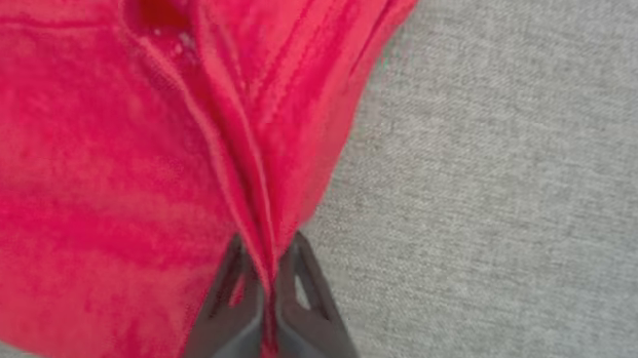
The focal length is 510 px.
Q: If I'm looking through this camera, how far away is point column 97, row 88 in millimeters? Use a full sentence.
A: In this image, the depth of point column 97, row 88 is roughly 128mm.
Q: What depth would a depth sensor at the camera report for point column 626, row 274 in millimeters? Use a full sentence.
A: The distance from the camera to point column 626, row 274 is 138mm.
Q: distance camera point column 545, row 11
I need it in millimeters. Use a full sentence.
A: Point column 545, row 11 has a depth from the camera of 145mm.
Q: Camera distance of point column 585, row 296 in millimeters? Use a full sentence.
A: The distance between the camera and point column 585, row 296 comes out to 137mm.
Q: Along the viewing direction, how far away is point column 119, row 11 in millimeters? Use a full sentence.
A: The camera sees point column 119, row 11 at a depth of 129mm.
Q: Now find how far point column 626, row 274 is from point column 585, row 296. I need it in millimeters. Use a full sentence.
A: Between point column 585, row 296 and point column 626, row 274, the distance is 12mm.
Q: 240mm — is point column 133, row 160 closer than that to the camera?
A: Yes
Q: Depth of point column 611, row 307 from the viewer in millimeters? Use a full sentence.
A: From where the picture was taken, point column 611, row 307 is about 137mm away.
